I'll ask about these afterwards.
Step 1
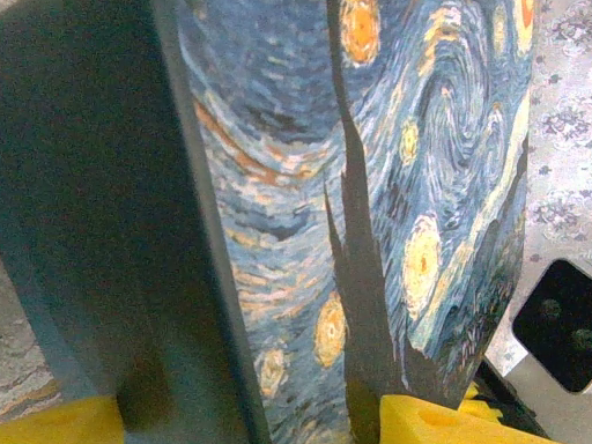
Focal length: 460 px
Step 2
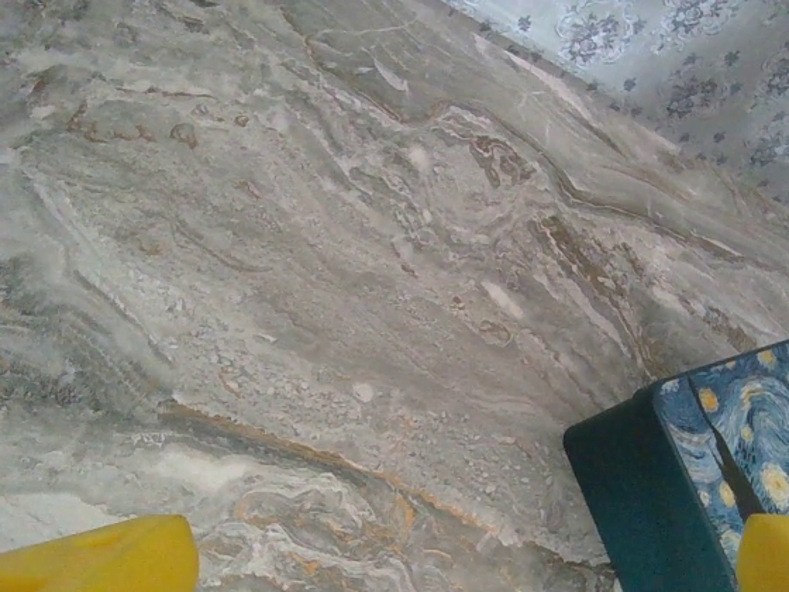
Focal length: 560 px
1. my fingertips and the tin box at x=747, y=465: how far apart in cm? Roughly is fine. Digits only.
23
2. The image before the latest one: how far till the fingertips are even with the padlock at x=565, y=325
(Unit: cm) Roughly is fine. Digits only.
8
